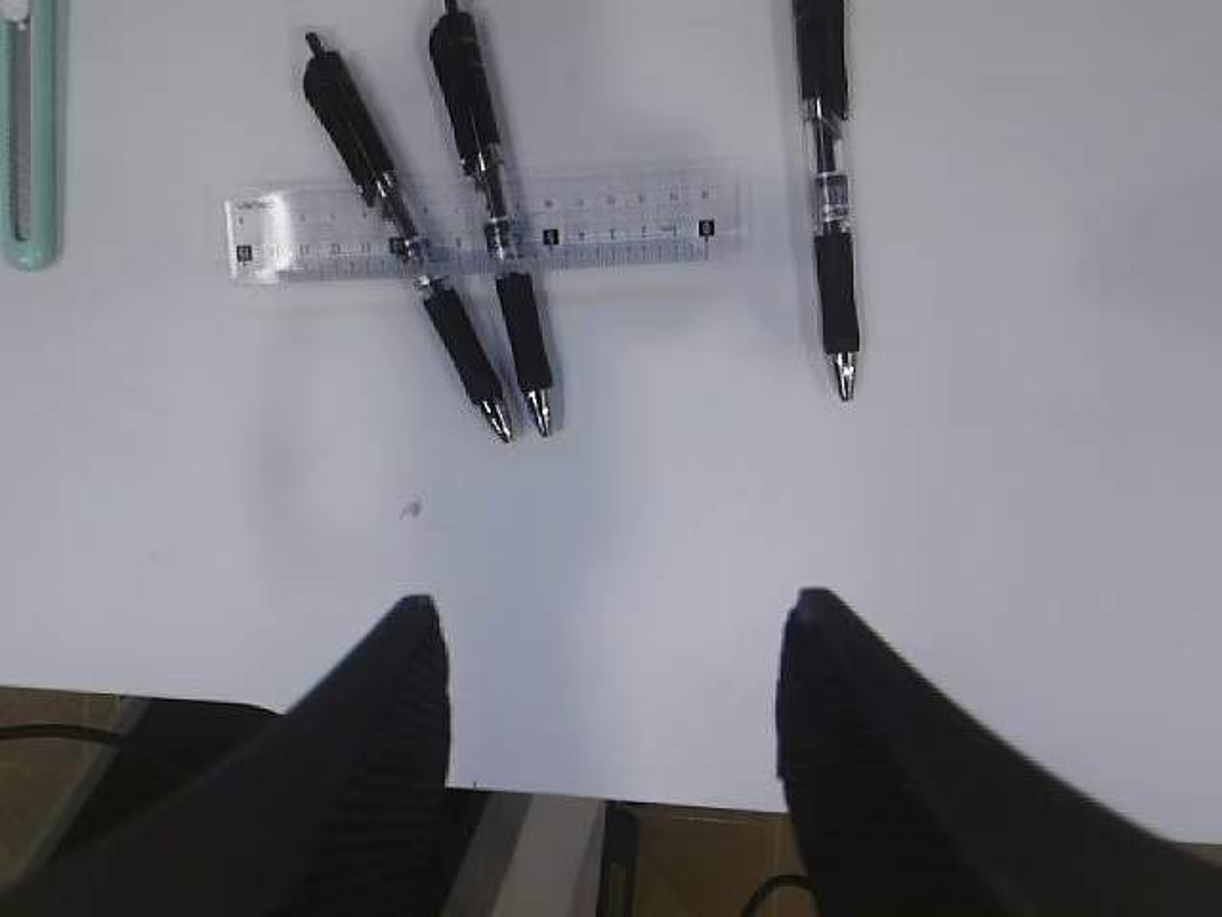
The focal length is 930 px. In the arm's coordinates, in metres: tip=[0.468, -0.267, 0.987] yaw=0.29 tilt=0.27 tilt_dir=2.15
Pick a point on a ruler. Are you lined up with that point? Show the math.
Ruler: at (611, 220)
Where the gripper would land: (640, 402)
Offset right in the image ≈ -0.009 m
Offset up in the image ≈ 0.059 m
Image right, in the arm's axes = (cos(yaw), sin(yaw)) = (cos(0.29), sin(0.29)) = (0.958, 0.286)
Image up, in the arm's axes = (-sin(yaw), cos(yaw)) = (-0.286, 0.958)
Move = offset right × image right + offset up × image up = -0.009 × (0.958, 0.286) + 0.059 × (-0.286, 0.958) = (-0.025, 0.054) m
Target = tip + move = (0.468, -0.267) + (-0.025, 0.054) = (0.443, -0.213) m
Distance to move = √((-0.025)² + 0.054²) = 0.060 m
Lined up (within 0.02 m)? 0.060 ≥ 0.02, so no
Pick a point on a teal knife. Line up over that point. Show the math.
Teal knife: at (29, 132)
Where the gripper would land: (640, 402)
Offset right in the image ≈ -0.203 m
Offset up in the image ≈ 0.088 m
Image right, in the arm's axes = (cos(yaw), sin(yaw)) = (cos(0.29), sin(0.29)) = (0.958, 0.286)
Image up, in the arm's axes = (-sin(yaw), cos(yaw)) = (-0.286, 0.958)
Move = offset right × image right + offset up × image up = -0.203 × (0.958, 0.286) + 0.088 × (-0.286, 0.958) = (-0.220, 0.026) m
Target = tip + move = (0.468, -0.267) + (-0.220, 0.026) = (0.248, -0.241) m
Distance to move = √((-0.220)² + 0.026²) = 0.222 m
Lined up before the move (within 0.02 m)? 0.222 ≥ 0.02, so no
